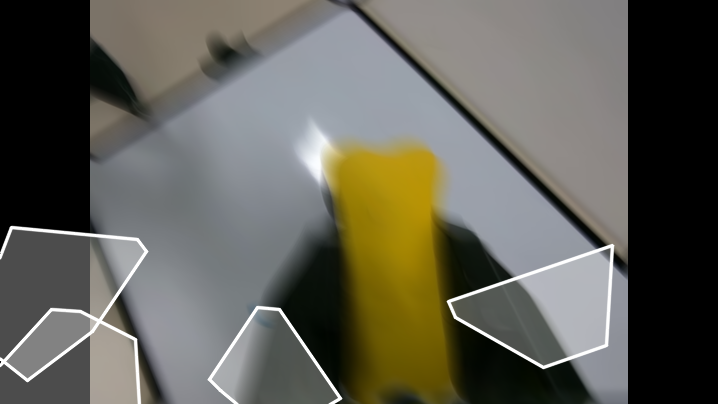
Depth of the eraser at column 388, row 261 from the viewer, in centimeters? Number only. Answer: 8.5
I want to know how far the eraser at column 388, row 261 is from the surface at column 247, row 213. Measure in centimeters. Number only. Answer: 11.1
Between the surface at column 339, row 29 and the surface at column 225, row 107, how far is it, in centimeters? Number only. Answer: 8.4
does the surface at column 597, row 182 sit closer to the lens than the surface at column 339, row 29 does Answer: Yes.
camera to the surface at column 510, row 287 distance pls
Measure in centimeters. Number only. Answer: 6.8
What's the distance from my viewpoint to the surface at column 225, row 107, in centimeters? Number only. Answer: 19.5
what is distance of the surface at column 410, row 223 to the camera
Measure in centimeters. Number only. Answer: 9.1
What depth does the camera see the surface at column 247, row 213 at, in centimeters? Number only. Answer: 17.4
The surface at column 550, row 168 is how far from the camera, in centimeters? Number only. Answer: 17.0
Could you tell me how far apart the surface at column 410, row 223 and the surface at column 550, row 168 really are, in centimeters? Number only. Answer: 11.9
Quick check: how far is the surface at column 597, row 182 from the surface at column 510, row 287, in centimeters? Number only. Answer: 13.7
